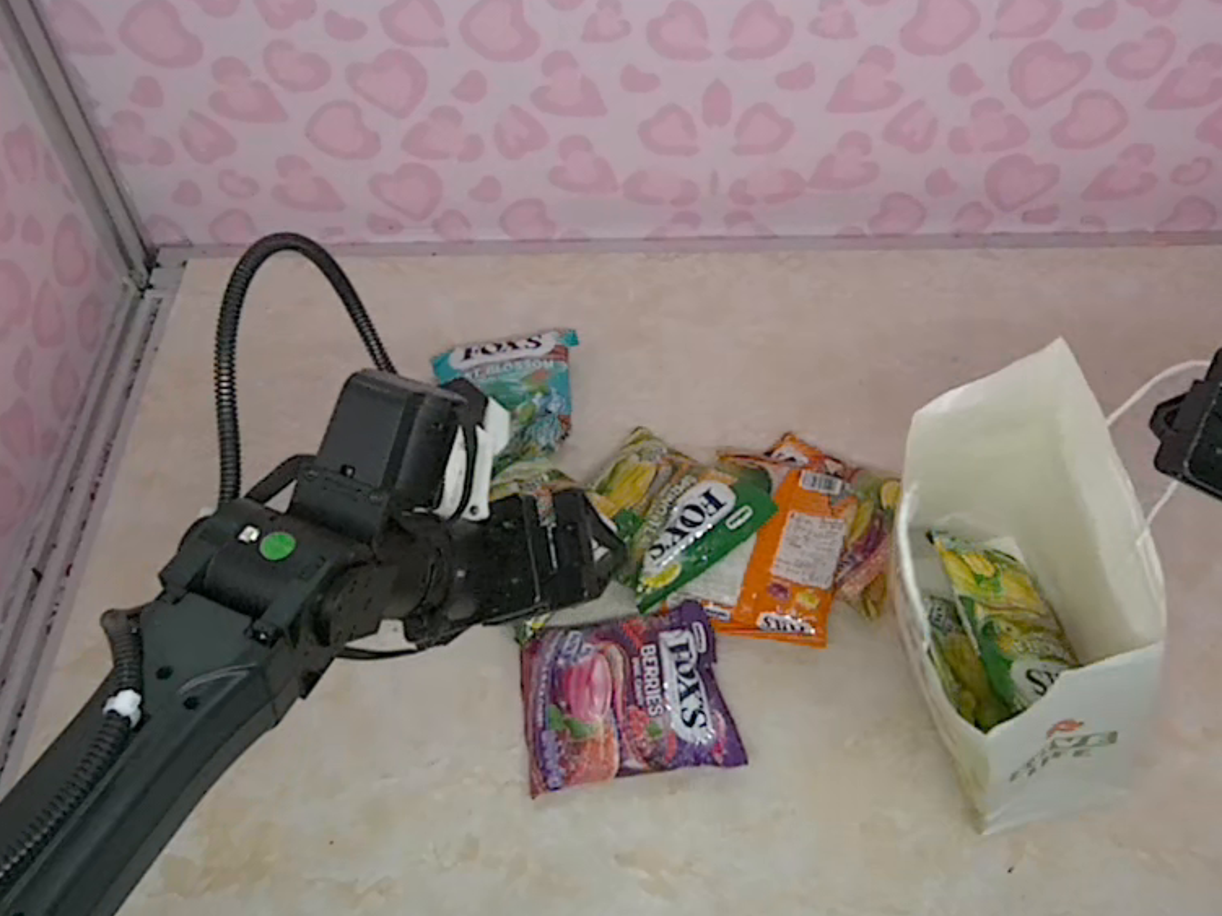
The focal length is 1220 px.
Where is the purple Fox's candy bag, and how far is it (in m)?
(604, 697), 0.888 m
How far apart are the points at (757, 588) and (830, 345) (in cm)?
29.7
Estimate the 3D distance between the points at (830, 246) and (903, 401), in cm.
21.2
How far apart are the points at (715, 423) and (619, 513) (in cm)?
15.1
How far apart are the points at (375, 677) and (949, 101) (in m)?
0.720
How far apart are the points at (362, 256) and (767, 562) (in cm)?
54.4
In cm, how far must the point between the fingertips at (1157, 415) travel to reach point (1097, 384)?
6.5
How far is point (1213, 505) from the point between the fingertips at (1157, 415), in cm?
8.5
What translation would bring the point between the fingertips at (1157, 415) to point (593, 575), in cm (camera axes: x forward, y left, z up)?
0.8, 31.4, -9.0
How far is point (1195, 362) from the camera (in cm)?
113.9
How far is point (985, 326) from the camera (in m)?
1.180
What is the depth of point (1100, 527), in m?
0.740
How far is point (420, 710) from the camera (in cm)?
92.3
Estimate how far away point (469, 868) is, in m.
0.848
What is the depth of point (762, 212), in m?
1.236
